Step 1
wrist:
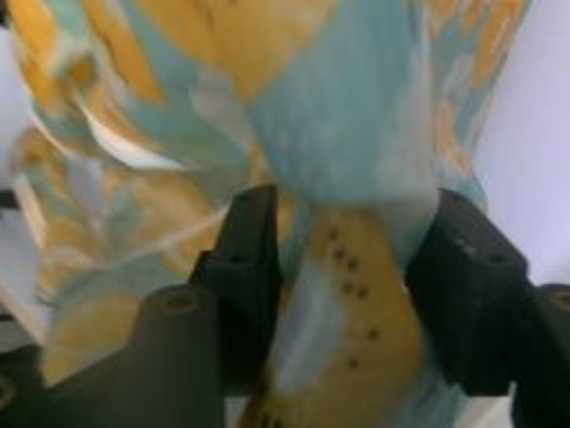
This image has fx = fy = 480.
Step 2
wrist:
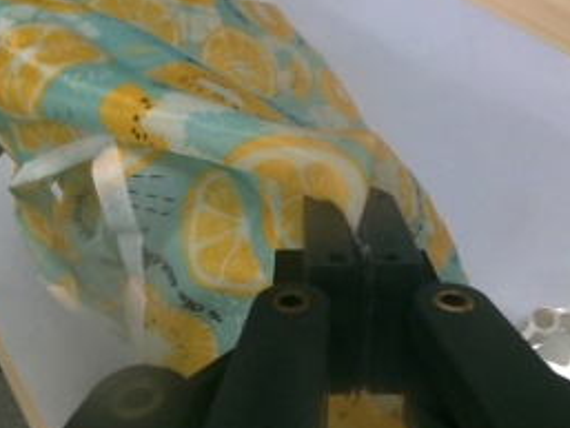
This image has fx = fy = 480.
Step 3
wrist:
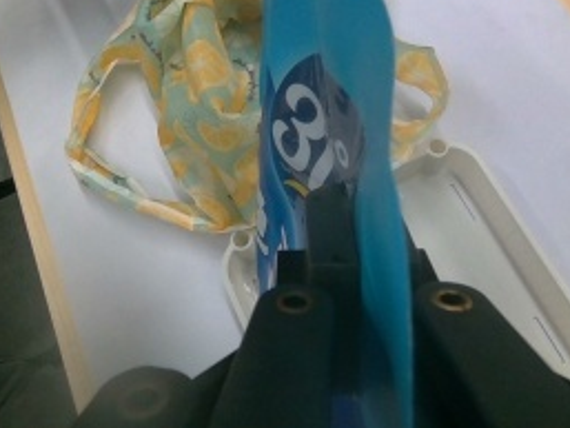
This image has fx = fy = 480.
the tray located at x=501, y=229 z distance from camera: 355mm
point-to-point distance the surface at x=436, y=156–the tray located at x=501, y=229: 74mm
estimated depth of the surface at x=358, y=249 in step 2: 87mm
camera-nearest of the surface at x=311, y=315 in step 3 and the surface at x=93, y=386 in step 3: the surface at x=311, y=315 in step 3
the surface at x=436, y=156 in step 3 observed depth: 355mm
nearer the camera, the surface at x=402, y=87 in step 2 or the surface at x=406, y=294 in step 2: the surface at x=406, y=294 in step 2
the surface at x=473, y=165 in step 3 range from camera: 354mm
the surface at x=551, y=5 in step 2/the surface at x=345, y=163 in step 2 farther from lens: the surface at x=551, y=5 in step 2
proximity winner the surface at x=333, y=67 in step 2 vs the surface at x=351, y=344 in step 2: the surface at x=351, y=344 in step 2
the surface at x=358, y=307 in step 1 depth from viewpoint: 82mm
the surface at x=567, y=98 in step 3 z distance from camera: 395mm
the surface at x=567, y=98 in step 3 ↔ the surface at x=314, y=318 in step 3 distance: 417mm
